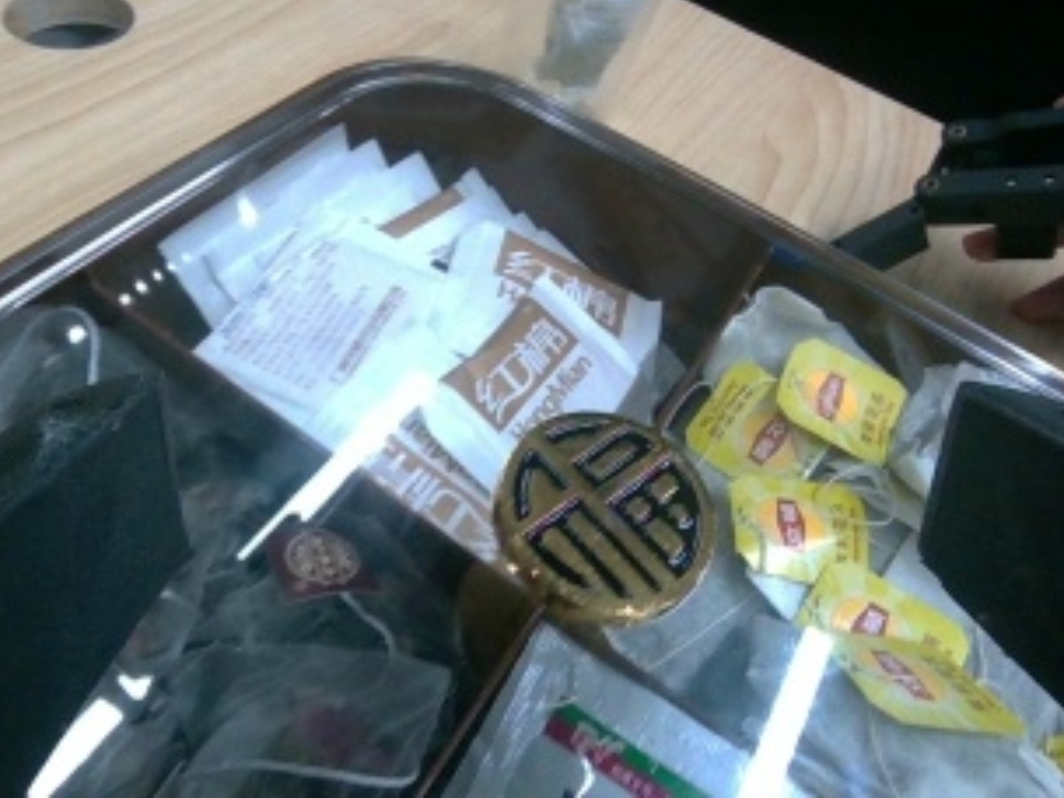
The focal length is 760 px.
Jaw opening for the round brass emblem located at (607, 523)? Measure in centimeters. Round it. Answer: I'd say 3 cm.
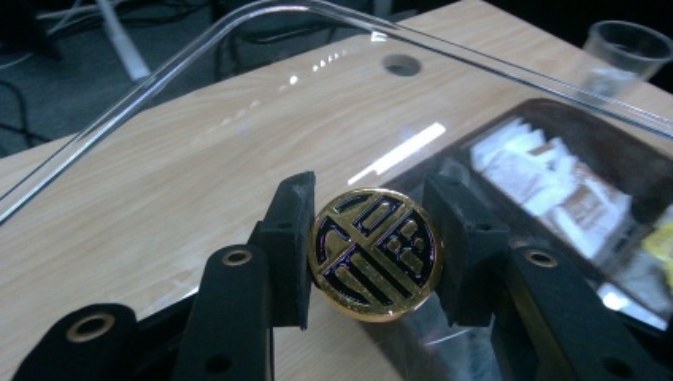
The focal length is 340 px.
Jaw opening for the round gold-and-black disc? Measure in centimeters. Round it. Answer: I'd say 4 cm.
